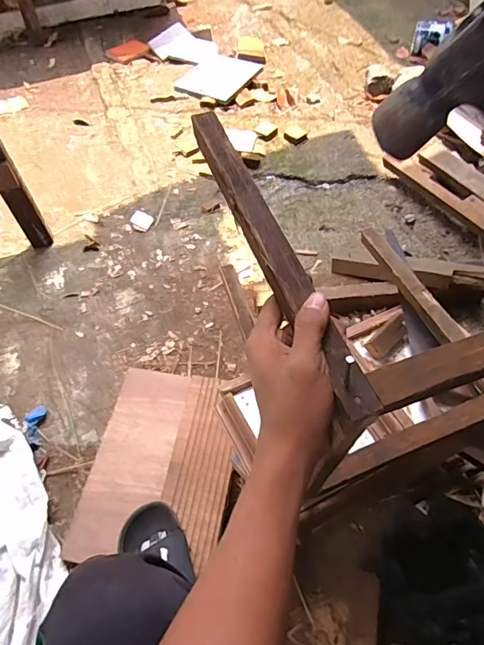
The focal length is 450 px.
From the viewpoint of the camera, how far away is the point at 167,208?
4.320ft

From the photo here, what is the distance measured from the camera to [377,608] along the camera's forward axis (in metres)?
0.69

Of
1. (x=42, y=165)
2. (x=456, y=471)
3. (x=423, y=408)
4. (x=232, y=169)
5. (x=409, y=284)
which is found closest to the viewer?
(x=232, y=169)

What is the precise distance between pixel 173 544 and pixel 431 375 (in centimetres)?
57.6

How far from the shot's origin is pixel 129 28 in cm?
201.2

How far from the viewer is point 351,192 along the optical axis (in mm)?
1326

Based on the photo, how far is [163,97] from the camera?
1656 millimetres

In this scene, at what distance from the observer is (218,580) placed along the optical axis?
0.28 metres

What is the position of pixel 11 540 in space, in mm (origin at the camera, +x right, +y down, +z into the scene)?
(-401, 379, 784)

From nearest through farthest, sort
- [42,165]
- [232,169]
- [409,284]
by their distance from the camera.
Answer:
[232,169], [409,284], [42,165]

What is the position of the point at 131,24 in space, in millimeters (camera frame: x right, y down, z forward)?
(-498, -1342, 2027)

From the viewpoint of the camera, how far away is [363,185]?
1.36 meters

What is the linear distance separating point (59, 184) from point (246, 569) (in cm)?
141.4

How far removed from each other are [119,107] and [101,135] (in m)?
0.17

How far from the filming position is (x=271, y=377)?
32.6 centimetres

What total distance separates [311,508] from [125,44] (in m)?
2.05

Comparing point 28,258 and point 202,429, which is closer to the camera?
point 202,429

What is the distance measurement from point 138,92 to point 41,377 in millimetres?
1203

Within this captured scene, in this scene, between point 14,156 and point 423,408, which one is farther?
point 14,156

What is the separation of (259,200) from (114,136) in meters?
1.34

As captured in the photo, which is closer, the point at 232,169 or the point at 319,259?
the point at 232,169

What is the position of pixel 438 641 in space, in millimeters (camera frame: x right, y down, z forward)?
(292, 474, 668)

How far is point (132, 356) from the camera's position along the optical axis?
1.03 m
